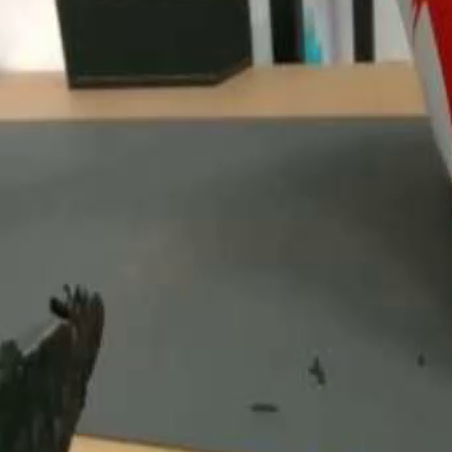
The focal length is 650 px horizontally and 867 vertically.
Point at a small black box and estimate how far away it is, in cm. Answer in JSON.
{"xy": [170, 27], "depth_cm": 75.0}
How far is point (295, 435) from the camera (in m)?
0.264
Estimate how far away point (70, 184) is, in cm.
51.1
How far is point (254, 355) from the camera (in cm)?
30.9
